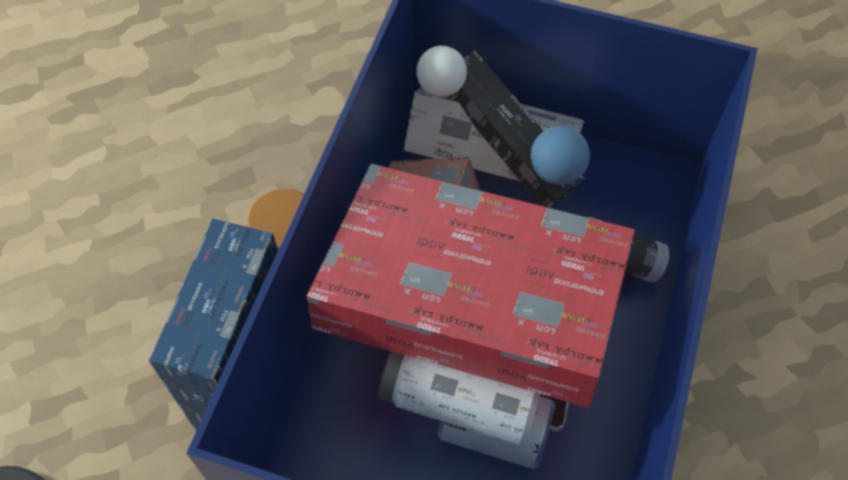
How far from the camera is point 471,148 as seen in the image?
3.800ft

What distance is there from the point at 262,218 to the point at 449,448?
32.6cm

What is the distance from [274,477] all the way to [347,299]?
0.180 m

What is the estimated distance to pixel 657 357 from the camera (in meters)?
1.093

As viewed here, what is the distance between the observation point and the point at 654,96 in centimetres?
114.4

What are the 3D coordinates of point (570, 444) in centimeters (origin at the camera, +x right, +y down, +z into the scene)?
(16.0, 22.3, 104.4)

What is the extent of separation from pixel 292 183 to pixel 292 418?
312 millimetres

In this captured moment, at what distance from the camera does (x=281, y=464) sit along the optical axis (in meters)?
1.035

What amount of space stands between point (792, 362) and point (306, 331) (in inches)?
21.85

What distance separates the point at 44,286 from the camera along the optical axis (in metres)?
1.145

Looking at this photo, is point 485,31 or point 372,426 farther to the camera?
point 485,31

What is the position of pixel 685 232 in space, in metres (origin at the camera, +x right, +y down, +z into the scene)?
(0.321, -0.009, 1.173)

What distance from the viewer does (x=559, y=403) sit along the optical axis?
3.472 ft

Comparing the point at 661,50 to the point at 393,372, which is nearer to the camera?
the point at 393,372

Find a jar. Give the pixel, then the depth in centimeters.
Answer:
(459, 398), 92.5 centimeters

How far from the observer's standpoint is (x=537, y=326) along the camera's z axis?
2.901 ft

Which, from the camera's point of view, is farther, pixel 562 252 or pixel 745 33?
pixel 745 33

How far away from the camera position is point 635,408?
106.4 cm
